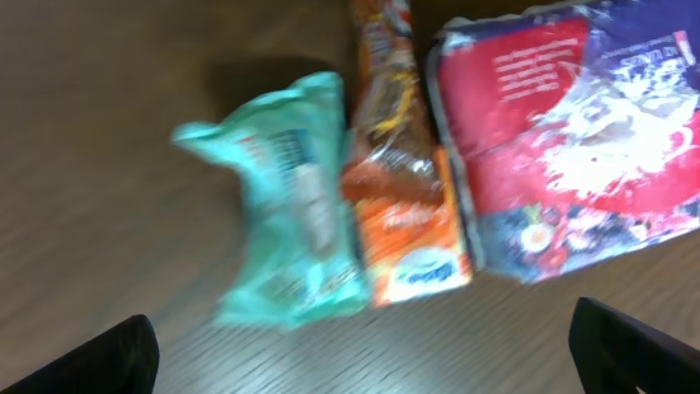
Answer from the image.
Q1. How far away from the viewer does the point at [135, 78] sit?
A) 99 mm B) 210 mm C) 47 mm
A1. B

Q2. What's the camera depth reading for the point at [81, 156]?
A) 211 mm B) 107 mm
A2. A

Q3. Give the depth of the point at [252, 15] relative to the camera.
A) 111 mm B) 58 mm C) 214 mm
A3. C

